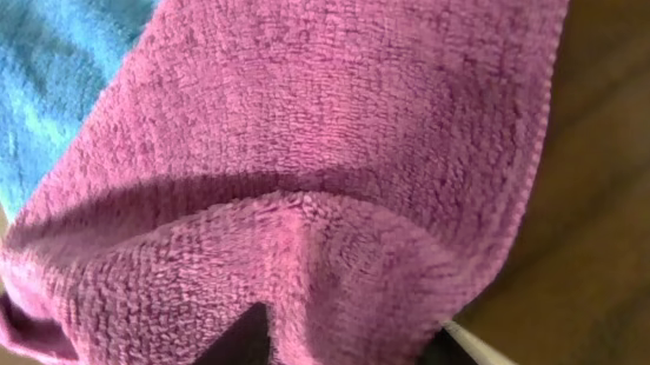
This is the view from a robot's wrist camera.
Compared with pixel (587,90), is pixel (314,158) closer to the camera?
No
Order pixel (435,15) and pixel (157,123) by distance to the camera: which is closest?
Pixel (435,15)
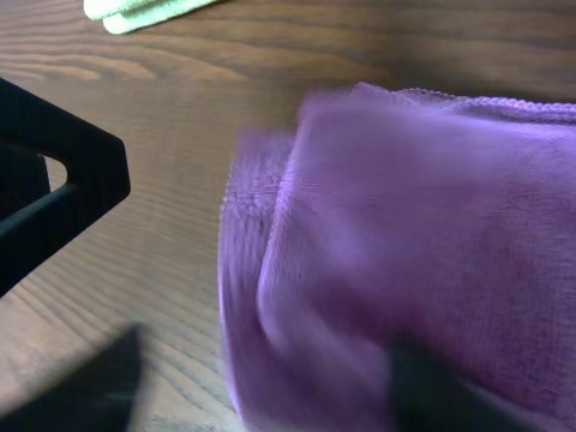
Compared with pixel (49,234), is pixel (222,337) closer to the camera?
No
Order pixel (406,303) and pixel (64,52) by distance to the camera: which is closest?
Pixel (406,303)
